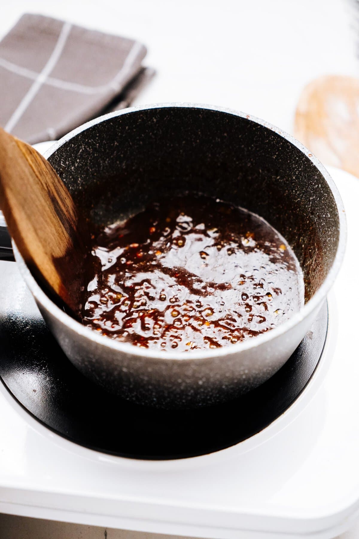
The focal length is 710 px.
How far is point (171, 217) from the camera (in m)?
0.491
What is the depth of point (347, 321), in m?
0.414
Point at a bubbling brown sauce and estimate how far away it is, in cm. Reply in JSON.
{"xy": [192, 277], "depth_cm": 44.1}
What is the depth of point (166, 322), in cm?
41.4
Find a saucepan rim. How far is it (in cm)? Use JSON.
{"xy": [195, 353], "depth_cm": 32.5}
